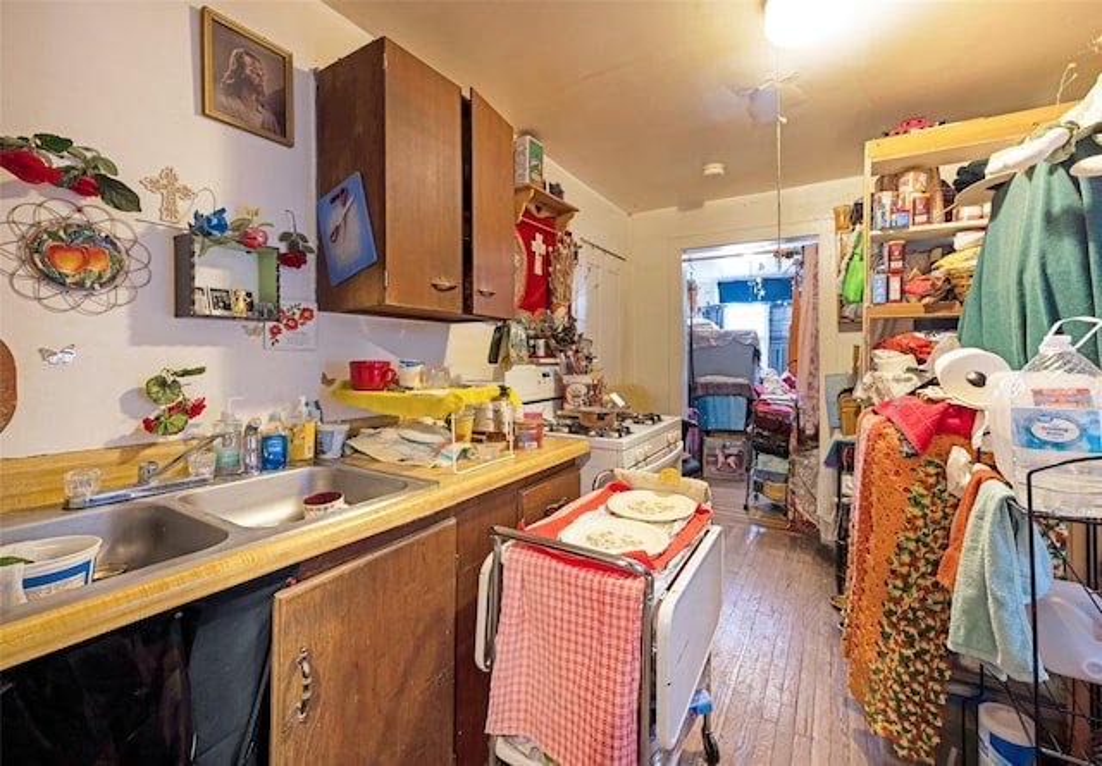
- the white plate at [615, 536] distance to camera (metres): 1.18
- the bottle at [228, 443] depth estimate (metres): 1.35
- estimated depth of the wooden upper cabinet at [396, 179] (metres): 1.47
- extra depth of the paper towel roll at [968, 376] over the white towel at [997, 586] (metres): 0.18
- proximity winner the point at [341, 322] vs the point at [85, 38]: point at [85, 38]
